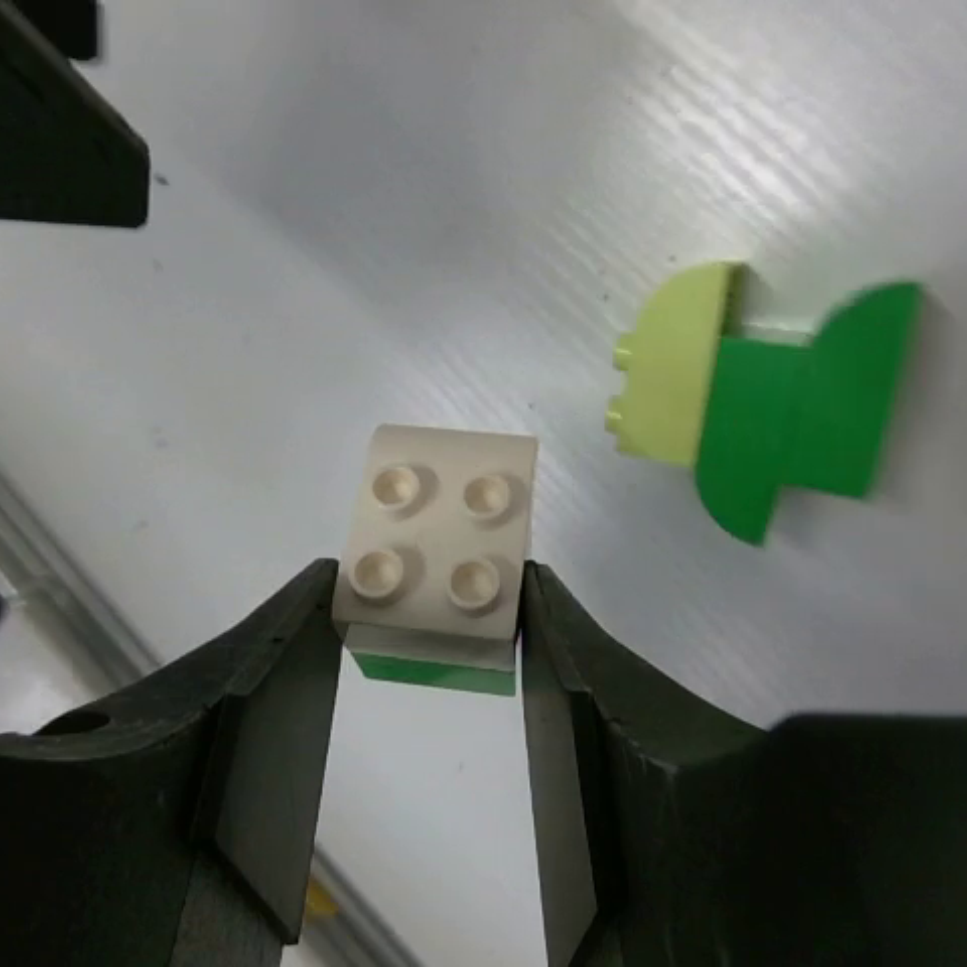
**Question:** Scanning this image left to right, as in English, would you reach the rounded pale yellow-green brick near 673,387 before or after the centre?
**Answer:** After.

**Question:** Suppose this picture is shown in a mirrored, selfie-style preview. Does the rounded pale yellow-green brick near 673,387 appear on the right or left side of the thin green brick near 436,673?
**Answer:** Left.

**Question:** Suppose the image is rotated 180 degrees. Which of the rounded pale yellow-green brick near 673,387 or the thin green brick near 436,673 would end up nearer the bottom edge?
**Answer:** The rounded pale yellow-green brick.

